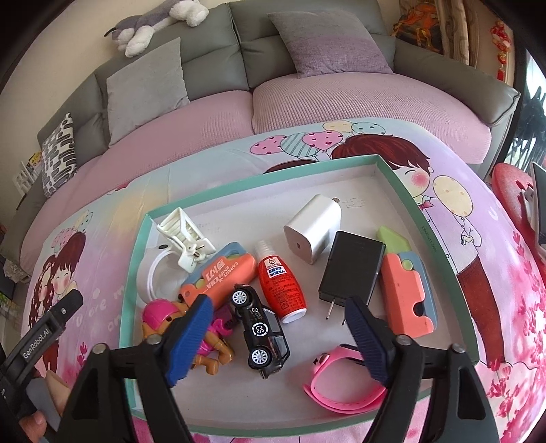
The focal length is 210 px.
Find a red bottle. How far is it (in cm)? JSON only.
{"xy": [282, 283], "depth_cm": 15.5}
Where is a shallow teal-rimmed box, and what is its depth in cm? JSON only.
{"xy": [392, 184], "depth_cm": 19.1}
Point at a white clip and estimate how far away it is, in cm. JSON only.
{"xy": [182, 235], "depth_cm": 17.0}
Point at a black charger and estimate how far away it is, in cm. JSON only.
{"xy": [351, 270], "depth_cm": 14.1}
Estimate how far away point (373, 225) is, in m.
0.189
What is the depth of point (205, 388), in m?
0.135
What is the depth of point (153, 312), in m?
0.131
